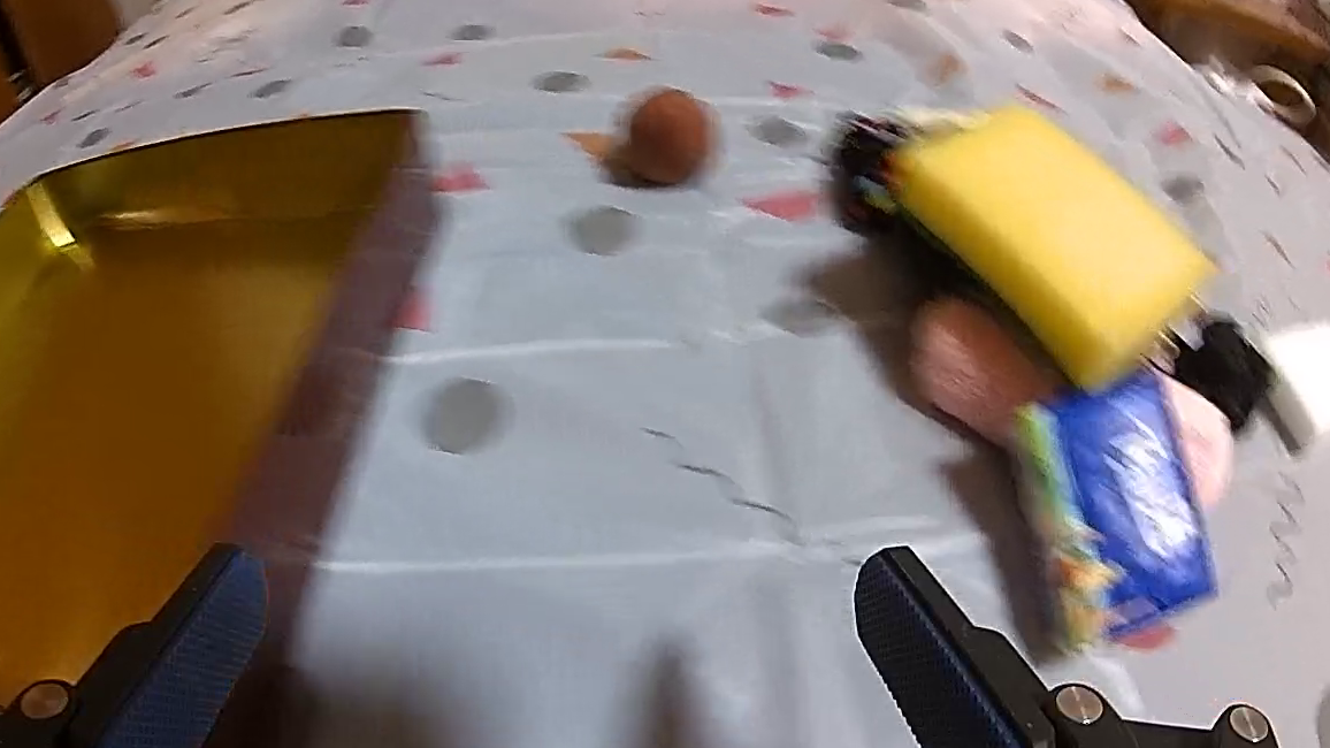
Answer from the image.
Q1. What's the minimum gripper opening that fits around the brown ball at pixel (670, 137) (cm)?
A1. 4.2 cm

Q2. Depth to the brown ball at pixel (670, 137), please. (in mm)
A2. 312 mm

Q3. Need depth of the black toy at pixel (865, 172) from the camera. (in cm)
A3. 29.9 cm

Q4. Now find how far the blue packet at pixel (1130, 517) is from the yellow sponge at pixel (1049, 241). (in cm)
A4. 8.8 cm

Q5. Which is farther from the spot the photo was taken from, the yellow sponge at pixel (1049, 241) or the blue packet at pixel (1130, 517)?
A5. the yellow sponge

